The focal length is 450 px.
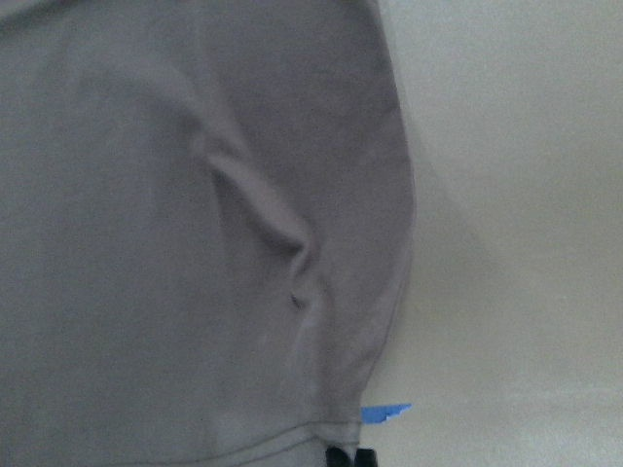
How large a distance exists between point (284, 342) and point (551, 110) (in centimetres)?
19.5

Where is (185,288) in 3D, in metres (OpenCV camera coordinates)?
(-0.079, 0.035, 0.281)

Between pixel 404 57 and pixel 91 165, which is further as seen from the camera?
pixel 91 165

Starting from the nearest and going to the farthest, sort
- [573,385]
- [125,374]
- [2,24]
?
[573,385] → [125,374] → [2,24]

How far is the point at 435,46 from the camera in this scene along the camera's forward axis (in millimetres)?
253

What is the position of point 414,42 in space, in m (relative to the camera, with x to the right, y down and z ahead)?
(0.058, -0.108, 0.255)

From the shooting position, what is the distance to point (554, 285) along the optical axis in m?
0.24

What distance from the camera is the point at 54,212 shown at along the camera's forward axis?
30.2cm

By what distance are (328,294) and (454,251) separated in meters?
0.07

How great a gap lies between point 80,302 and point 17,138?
0.12m

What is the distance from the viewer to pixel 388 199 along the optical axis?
25.8 cm

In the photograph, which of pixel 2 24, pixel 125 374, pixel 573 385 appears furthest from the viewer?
pixel 2 24

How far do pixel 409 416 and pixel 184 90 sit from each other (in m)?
0.23

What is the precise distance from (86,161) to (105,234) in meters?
0.05

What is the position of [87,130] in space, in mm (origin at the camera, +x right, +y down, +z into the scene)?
(-149, -67, 297)

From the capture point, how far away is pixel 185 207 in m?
0.28

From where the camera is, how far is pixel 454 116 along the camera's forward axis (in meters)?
0.25

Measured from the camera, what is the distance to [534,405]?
24.0cm

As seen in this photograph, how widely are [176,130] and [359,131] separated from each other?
0.11 meters

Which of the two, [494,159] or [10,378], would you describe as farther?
[10,378]

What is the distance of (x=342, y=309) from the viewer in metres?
0.26

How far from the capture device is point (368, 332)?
254mm
